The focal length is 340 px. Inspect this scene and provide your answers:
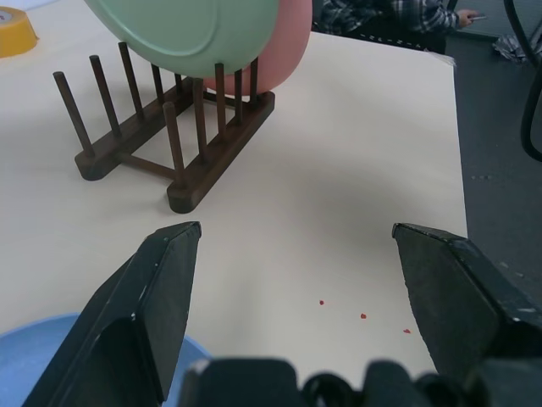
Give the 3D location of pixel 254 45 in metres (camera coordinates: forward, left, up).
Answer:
(0.250, 0.013, 0.120)

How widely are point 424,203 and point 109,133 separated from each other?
293 mm

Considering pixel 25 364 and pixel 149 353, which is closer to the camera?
pixel 149 353

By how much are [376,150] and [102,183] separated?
26.5 cm

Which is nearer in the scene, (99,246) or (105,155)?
(99,246)

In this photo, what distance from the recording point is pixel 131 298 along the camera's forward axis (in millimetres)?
62

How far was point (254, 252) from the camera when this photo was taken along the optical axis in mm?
247

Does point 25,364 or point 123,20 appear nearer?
point 25,364

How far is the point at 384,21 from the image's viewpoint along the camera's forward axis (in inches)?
49.36

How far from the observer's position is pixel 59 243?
24.2cm

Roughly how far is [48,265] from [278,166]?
0.20m

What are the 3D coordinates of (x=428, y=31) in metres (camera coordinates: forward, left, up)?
(1.191, -0.565, 0.625)

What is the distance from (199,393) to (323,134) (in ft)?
1.10

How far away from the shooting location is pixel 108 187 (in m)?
0.28

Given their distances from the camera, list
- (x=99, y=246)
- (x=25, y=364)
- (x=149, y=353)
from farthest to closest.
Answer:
(x=99, y=246) > (x=25, y=364) > (x=149, y=353)

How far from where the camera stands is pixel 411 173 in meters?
0.32

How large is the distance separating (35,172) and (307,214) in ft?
0.80

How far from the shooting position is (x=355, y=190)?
0.987 feet

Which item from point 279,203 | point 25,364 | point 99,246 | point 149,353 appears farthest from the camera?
point 279,203

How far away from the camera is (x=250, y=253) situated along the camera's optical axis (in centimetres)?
24.6

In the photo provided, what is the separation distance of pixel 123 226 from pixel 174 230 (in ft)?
0.62

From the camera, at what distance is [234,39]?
0.786ft

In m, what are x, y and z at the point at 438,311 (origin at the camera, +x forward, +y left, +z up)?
(0.078, -0.039, -0.025)
